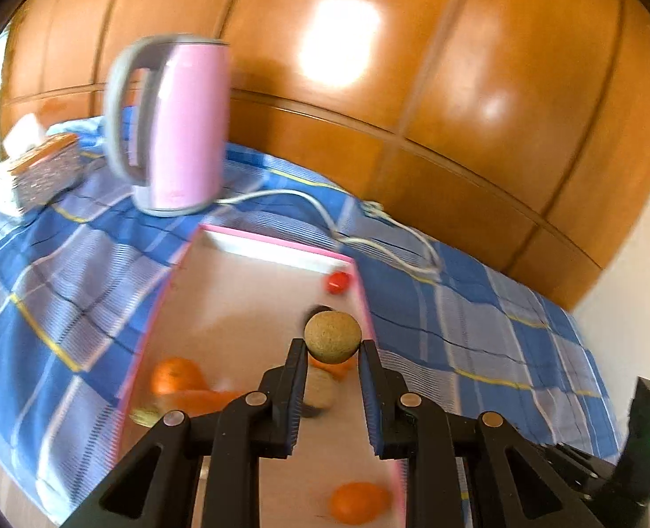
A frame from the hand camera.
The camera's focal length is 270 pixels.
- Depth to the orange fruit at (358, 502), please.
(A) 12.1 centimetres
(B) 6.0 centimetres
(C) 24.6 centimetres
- A
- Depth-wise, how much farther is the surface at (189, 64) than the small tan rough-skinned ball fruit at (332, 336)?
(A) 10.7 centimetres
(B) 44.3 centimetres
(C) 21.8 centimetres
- A
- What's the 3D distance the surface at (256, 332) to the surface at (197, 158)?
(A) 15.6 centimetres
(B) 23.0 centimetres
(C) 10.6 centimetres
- B
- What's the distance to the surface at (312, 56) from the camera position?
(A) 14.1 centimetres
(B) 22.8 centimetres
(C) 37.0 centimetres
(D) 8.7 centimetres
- C
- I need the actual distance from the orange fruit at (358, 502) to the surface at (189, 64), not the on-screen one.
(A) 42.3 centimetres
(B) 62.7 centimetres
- A
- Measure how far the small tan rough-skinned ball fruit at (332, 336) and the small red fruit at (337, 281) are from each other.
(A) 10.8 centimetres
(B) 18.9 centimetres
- B
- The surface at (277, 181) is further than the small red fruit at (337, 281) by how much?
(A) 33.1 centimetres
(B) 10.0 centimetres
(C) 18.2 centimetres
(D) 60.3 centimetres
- C
